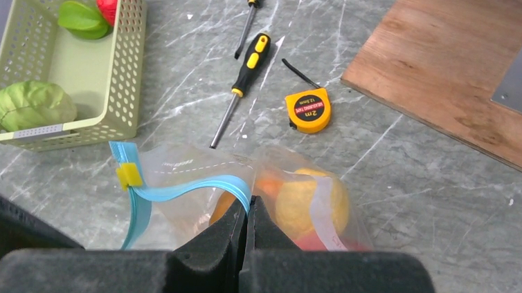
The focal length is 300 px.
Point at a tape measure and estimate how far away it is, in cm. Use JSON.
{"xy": [307, 104], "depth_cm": 40.0}
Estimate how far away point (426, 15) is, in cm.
41.4
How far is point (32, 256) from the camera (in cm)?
3.3
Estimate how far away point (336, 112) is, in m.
0.41
